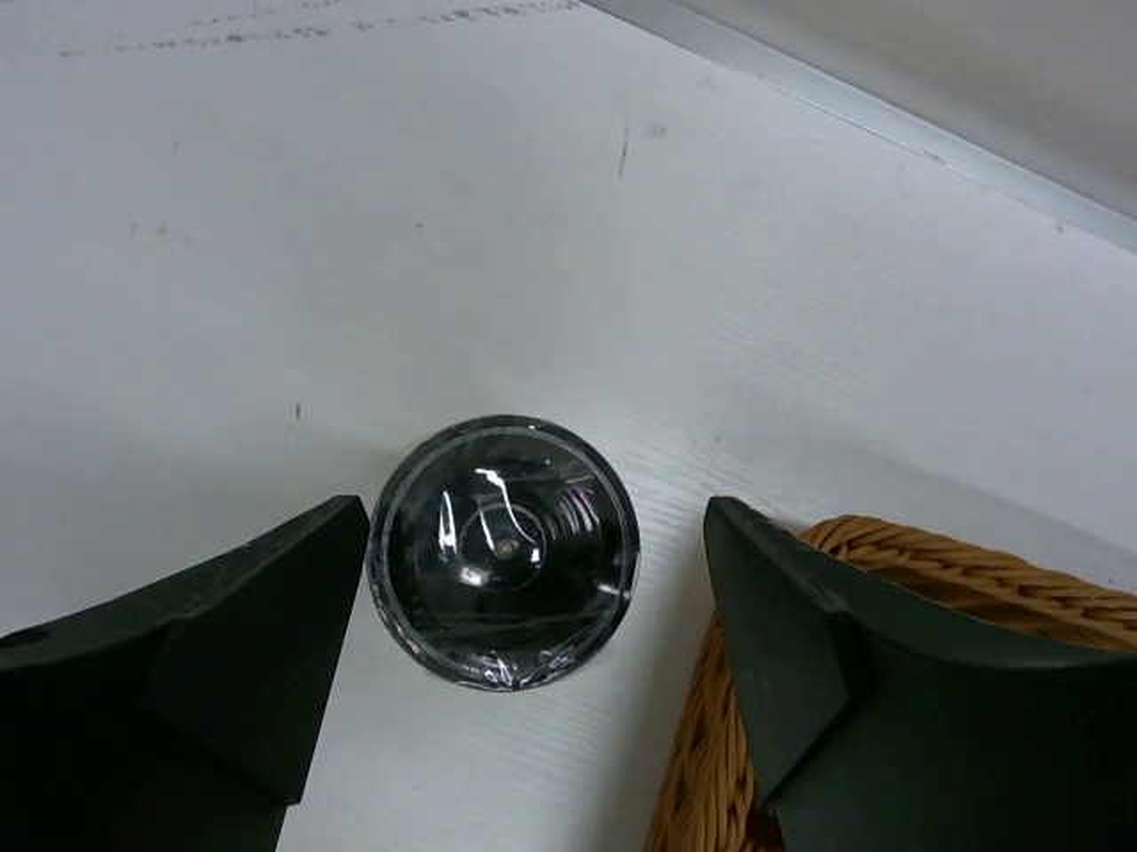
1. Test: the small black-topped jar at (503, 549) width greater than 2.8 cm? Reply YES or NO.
YES.
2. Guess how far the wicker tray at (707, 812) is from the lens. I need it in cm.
22.8
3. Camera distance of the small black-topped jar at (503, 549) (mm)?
156
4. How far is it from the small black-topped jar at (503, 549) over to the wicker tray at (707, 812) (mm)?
138
